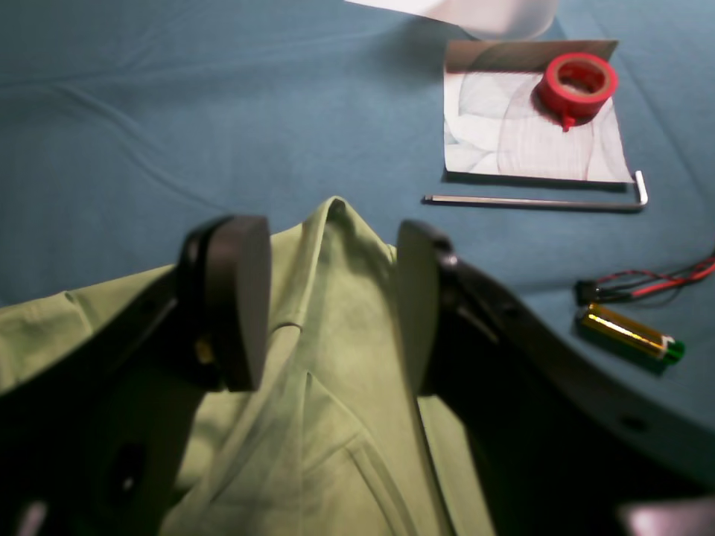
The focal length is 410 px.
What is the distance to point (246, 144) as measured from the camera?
0.257 m

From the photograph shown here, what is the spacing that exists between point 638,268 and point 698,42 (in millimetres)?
189

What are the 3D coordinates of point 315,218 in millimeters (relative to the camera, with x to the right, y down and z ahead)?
(-24, -28, 230)

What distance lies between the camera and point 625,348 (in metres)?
0.215

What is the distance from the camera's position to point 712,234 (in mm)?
242

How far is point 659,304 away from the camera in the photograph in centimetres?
22.5

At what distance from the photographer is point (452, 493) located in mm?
185

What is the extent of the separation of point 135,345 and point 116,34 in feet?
1.056

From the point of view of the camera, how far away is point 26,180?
243mm

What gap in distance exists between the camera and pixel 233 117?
0.868ft

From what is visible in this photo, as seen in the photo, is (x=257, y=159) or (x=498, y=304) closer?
(x=498, y=304)

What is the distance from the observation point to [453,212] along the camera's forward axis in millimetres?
243

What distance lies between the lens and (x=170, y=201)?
242mm

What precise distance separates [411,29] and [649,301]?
0.763 feet

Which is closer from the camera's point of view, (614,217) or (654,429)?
(654,429)

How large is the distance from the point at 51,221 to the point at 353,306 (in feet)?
0.624

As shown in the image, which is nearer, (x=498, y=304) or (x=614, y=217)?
(x=498, y=304)

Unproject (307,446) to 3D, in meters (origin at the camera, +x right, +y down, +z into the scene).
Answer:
(-0.023, 0.083, 0.188)

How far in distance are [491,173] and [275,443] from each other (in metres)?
0.193

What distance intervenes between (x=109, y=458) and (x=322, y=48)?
294 mm

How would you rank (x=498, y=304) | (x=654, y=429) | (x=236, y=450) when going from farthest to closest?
(x=236, y=450)
(x=498, y=304)
(x=654, y=429)

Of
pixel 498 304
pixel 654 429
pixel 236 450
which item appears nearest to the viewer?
pixel 654 429

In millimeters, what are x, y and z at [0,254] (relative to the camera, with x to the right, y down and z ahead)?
(-210, -8, 225)
